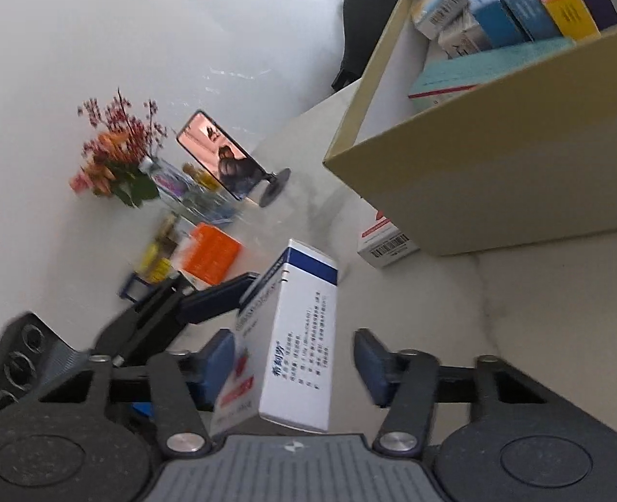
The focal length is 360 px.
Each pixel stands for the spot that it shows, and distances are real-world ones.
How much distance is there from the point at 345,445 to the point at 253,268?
489 millimetres

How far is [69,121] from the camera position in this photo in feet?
2.377

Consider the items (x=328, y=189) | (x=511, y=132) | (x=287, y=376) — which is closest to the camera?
(x=287, y=376)

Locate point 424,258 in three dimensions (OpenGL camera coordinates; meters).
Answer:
(0.092, -0.006, -0.276)

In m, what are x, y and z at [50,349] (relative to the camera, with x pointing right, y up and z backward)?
(-0.157, -0.060, -0.175)

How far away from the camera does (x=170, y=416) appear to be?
2.56 inches

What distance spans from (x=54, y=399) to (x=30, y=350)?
0.146 metres

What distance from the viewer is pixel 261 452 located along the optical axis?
54 millimetres

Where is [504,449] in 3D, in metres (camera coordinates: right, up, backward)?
(0.035, -0.035, -0.050)

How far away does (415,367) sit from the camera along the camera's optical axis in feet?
0.303

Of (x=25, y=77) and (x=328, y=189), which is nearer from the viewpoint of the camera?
(x=328, y=189)

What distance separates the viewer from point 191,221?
0.825 m

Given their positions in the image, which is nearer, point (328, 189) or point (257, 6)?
point (328, 189)

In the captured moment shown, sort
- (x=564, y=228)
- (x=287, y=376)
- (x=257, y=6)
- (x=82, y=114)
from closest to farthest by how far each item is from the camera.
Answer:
(x=287, y=376), (x=564, y=228), (x=82, y=114), (x=257, y=6)

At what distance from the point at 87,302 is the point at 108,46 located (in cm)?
68.8

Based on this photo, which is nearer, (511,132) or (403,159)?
(511,132)

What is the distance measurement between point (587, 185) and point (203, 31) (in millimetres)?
1108

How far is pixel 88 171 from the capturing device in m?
0.650

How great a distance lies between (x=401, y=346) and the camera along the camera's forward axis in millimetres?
248

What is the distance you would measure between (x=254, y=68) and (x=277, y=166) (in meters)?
0.507

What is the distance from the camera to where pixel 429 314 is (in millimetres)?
243

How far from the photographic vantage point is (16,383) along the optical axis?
0.488 ft

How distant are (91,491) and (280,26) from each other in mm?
1315
